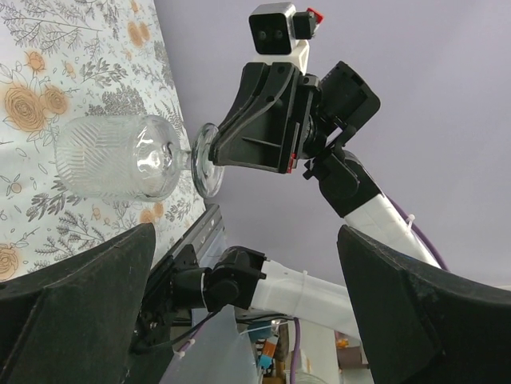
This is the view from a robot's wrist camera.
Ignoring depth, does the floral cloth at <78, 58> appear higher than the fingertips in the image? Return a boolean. true
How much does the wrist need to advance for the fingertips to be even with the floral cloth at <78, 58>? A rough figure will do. about 28 cm
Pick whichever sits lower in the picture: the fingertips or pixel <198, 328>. pixel <198, 328>
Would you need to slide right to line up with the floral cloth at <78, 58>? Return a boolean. false
